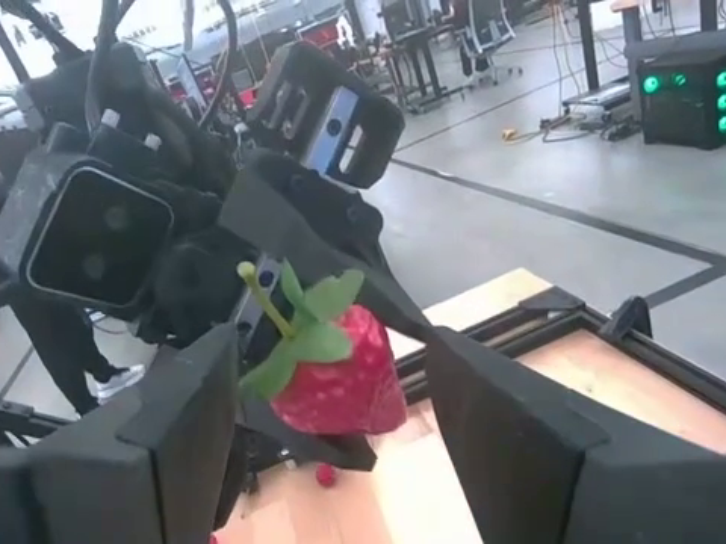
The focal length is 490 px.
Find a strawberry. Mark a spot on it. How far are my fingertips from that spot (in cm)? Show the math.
Where the fingertips would meet: pixel (343, 353), depth ~ 10.9 cm
Strawberry: pixel (327, 380), depth ~ 10.7 cm
Forward = object depth - fingertip depth = 10.7 - 10.9 = -0.2 cm
Right of the fingertips ~ -0.4 cm
Down from the fingertips ~ 0.6 cm
Straight-line distance = sqrt(forward**2 + right**2 + down**2) = sqrt((-0.2)**2 + (-0.4)**2 + 0.6**2) = 0.7 cm
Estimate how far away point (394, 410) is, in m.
0.115
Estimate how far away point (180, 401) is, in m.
0.067
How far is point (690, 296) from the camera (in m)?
1.756
